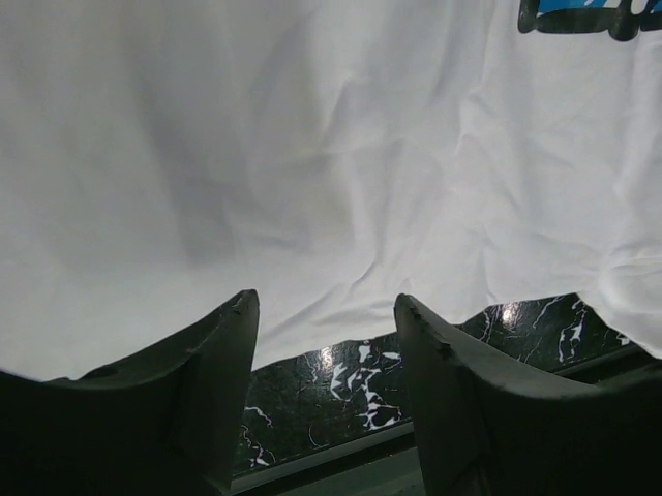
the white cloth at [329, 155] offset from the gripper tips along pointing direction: 4.7 centimeters
